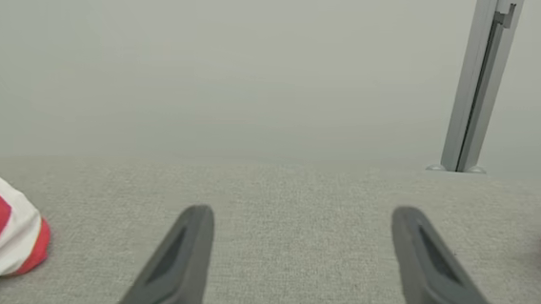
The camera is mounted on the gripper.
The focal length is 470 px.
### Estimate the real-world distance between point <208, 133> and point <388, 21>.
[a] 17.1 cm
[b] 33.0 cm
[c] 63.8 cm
b

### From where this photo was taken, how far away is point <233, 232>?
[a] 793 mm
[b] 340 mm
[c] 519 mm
b

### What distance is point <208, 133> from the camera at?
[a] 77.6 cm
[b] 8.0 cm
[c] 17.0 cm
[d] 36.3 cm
a

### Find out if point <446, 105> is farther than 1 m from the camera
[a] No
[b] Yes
a

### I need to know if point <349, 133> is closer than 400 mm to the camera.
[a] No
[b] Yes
a

